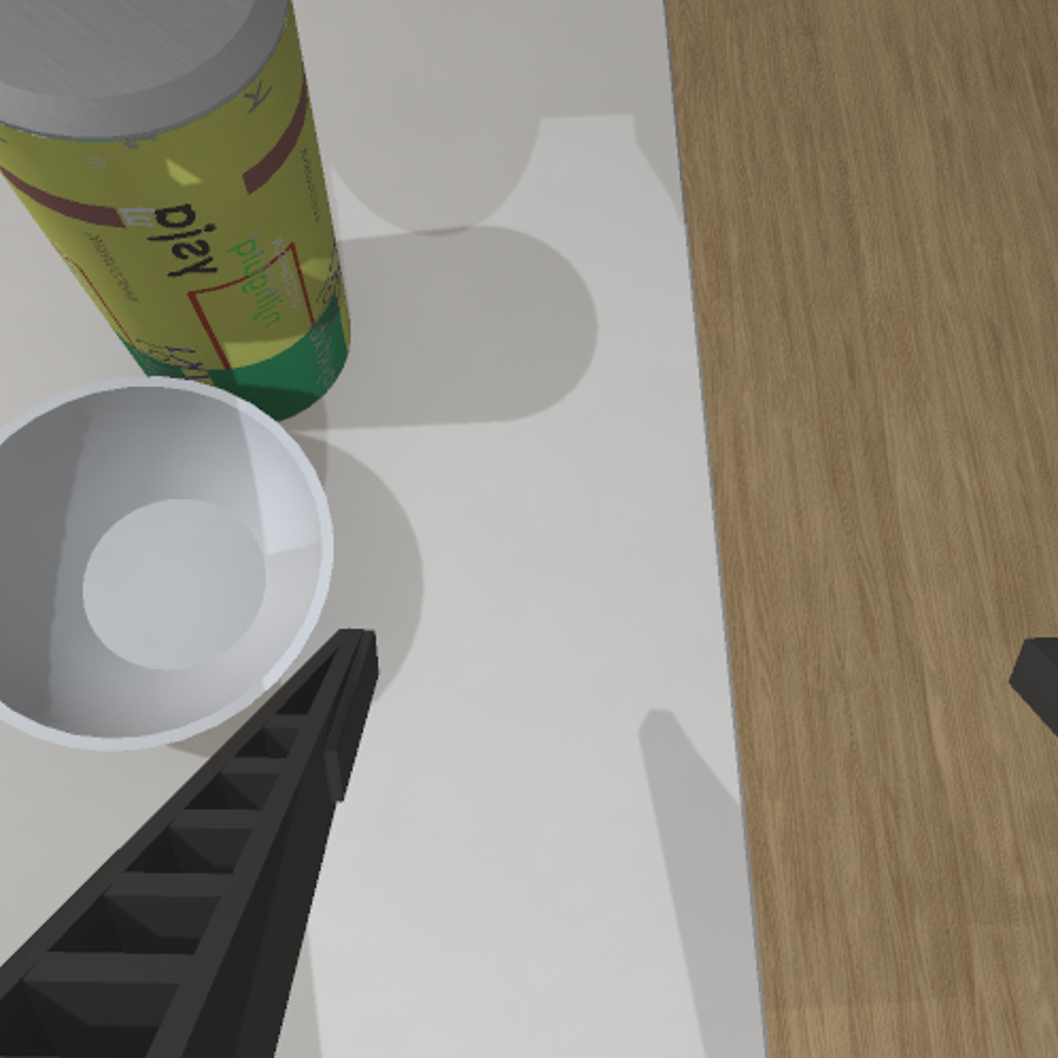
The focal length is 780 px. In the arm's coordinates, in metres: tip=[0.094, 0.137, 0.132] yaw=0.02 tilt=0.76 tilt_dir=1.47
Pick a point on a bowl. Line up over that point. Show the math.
Bowl: at (130, 564)
Spot straight below the gripper: (569, 712)
Offset right in the image ≈ -0.130 m
Offset up in the image ≈ 0.040 m
Image right, in the arm's axes = (cos(yaw), sin(yaw)) = (cos(0.02), sin(0.02)) = (1.000, 0.020)
Image up, in the arm's axes = (-sin(yaw), cos(yaw)) = (-0.020, 1.000)
Move = offset right × image right + offset up × image up = -0.130 × (1.000, 0.020) + 0.040 × (-0.020, 1.000) = (-0.131, 0.037) m
Goal = tip + move = (0.094, 0.137) + (-0.131, 0.037) = (-0.037, 0.174) m
Distance to move = √((-0.131)² + 0.037²) = 0.136 m
Lined up before moving (within 0.02 m)? 0.136 ≥ 0.02, so no
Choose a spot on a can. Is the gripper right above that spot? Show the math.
Can: at (164, 175)
Spot straight below the gripper: (569, 712)
Offset right in the image ≈ -0.092 m
Offset up in the image ≈ 0.086 m
Image right, in the arm's axes = (cos(yaw), sin(yaw)) = (cos(0.02), sin(0.02)) = (1.000, 0.020)
Image up, in the arm's axes = (-sin(yaw), cos(yaw)) = (-0.020, 1.000)
Move = offset right × image right + offset up × image up = -0.092 × (1.000, 0.020) + 0.086 × (-0.020, 1.000) = (-0.094, 0.084) m
Goal = tip + move = (0.094, 0.137) + (-0.094, 0.084) = (0.000, 0.221) m
Distance to move = √((-0.094)² + 0.084²) = 0.126 m
Lined up (within 0.02 m)? 0.126 ≥ 0.02, so no
